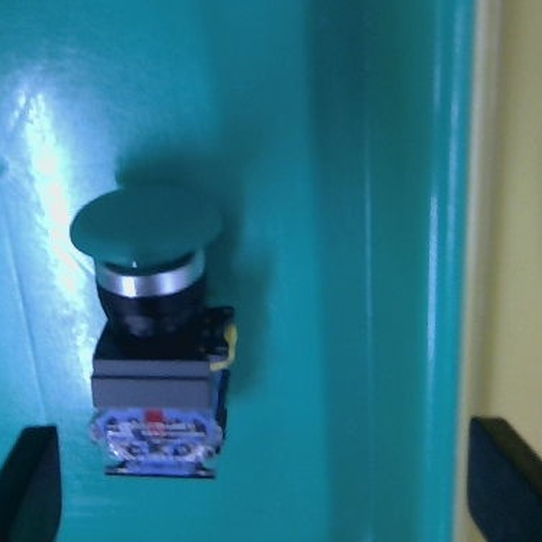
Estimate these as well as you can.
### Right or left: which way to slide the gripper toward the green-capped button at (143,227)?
left

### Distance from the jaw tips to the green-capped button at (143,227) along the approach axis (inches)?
0.7

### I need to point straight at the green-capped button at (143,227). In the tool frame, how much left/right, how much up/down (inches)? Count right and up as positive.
[-1.1, 1.9]

